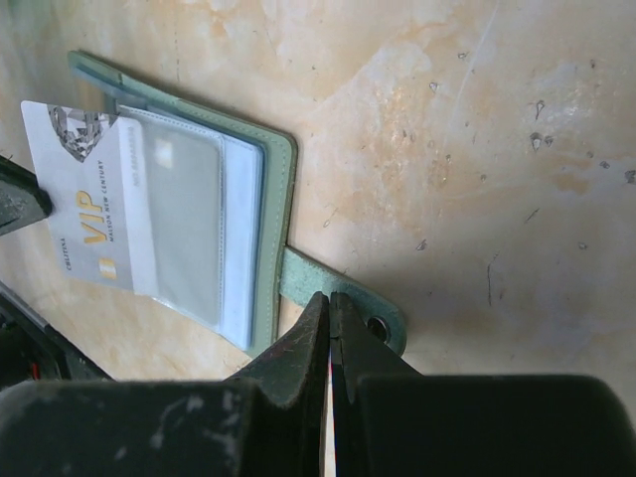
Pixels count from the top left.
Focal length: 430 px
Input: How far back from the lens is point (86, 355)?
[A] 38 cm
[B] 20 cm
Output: A
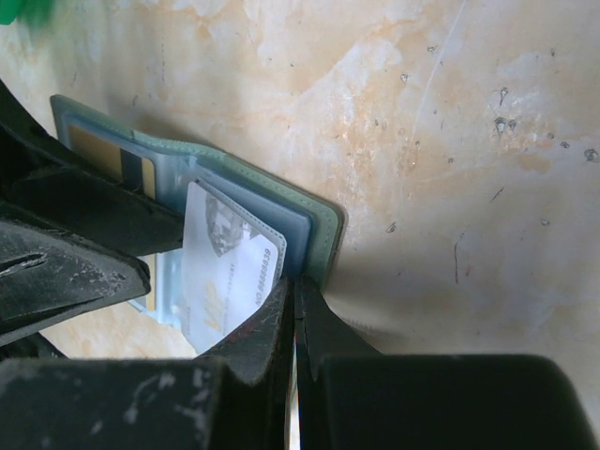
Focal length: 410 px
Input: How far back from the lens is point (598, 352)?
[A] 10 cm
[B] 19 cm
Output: A
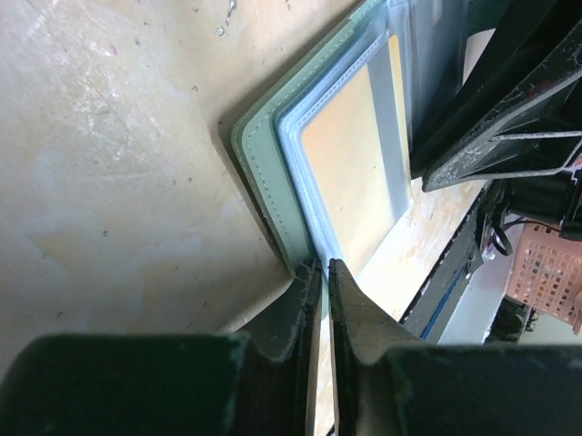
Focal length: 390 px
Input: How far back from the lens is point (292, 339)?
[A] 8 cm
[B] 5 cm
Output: A
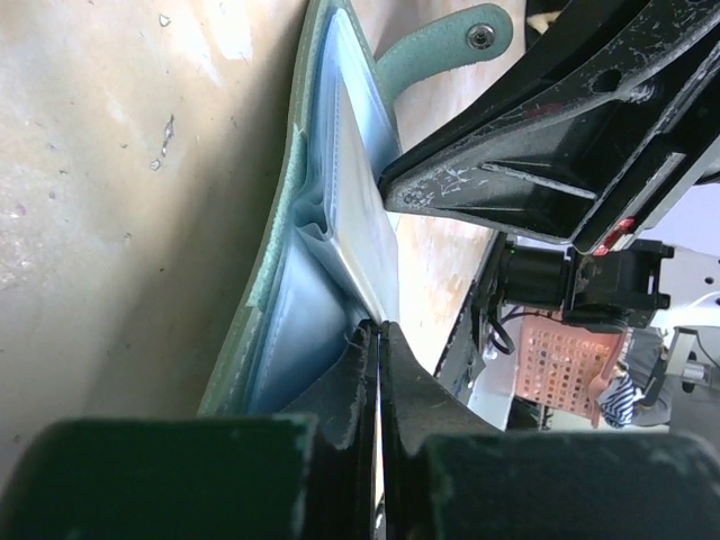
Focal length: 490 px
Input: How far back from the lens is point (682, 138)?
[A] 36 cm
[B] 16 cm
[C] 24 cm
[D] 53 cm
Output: B
